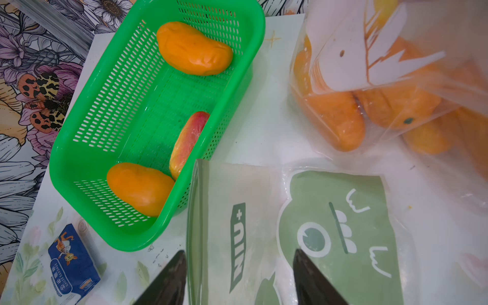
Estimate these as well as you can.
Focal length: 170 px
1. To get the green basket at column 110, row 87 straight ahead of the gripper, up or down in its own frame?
Up.
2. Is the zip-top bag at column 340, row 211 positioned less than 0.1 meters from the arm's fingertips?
No.
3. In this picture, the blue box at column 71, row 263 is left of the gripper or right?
Left.
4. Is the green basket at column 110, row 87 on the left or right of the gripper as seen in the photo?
Left.
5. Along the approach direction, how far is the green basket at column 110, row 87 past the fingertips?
26.8 centimeters.
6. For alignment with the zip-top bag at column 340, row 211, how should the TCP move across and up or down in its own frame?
13.7 centimeters to the right, 7.5 centimeters down.
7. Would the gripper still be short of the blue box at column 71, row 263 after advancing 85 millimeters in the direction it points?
Yes.
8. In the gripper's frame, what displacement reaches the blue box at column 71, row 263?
30.8 centimeters to the left, 20.9 centimeters down, 13.3 centimeters forward.
